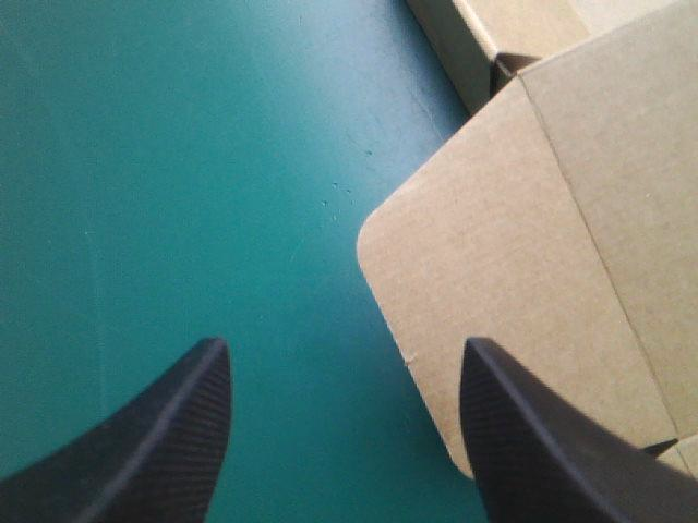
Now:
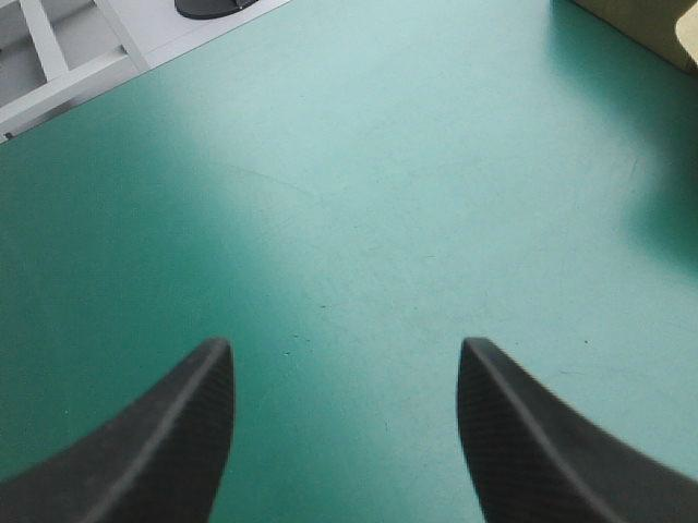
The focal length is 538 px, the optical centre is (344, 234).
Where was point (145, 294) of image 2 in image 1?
[165, 110]
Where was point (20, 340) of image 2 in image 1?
[31, 146]
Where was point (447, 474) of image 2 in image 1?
hidden
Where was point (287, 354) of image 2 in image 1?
[324, 203]
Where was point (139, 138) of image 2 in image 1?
out of view
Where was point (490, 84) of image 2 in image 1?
out of view
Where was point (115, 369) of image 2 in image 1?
[136, 194]
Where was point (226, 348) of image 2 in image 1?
on the gripper
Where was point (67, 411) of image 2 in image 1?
[89, 232]
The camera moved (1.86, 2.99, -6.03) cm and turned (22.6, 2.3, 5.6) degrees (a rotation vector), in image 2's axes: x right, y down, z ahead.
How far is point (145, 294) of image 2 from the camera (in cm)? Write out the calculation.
Same point in image 1: (165, 110)
Lens distortion: small
Without the rotation = (165, 110) rotated by (-22.6, -2.3, -5.6) degrees = (141, 344)
Parallax in y = 344 - 294 = 50 px
Pixels from centre = 344 - 234 = 110 px
Depth = (focal length * move down - pixels from centre * move ahead) / parallax = (538 * 2.99 - 110 * (-6.03)) / 50 = (1608.62 - (-663.3)) / 50 = 2271.92 / 50 = 45.4 cm
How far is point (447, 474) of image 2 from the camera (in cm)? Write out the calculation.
Same point in image 1: hidden, so can't triangulate
Estimated depth: about 31.2 cm
